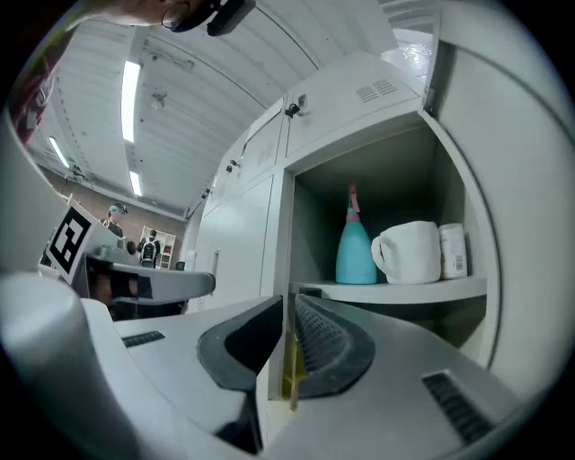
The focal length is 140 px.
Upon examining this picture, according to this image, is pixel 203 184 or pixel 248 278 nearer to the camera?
pixel 248 278

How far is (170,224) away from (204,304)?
530.7cm

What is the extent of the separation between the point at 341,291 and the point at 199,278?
0.178m

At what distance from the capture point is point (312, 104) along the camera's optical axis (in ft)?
0.885

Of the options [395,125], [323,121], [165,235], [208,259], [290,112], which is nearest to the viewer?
[395,125]

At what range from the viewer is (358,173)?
243mm

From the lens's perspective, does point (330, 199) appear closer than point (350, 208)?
No

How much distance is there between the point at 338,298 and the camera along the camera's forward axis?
0.574ft

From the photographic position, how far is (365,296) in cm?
15.3

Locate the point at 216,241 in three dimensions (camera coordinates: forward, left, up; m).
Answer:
(0.404, 0.236, -0.042)

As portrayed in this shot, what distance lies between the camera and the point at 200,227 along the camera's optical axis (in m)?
0.628

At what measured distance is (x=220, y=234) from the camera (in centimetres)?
39.1

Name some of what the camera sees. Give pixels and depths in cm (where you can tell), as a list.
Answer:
- teal spray bottle (357,248): 24.4 cm
- shelf (395,290): 13.2 cm
- small white container (453,250)
- white mug (412,252): 15.0 cm

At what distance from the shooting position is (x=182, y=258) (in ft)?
11.369

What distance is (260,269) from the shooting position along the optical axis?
219 mm

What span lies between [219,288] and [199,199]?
4.012 metres

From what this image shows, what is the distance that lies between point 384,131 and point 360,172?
3.71 inches

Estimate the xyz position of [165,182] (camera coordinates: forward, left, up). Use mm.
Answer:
(2671, 3179, 1171)
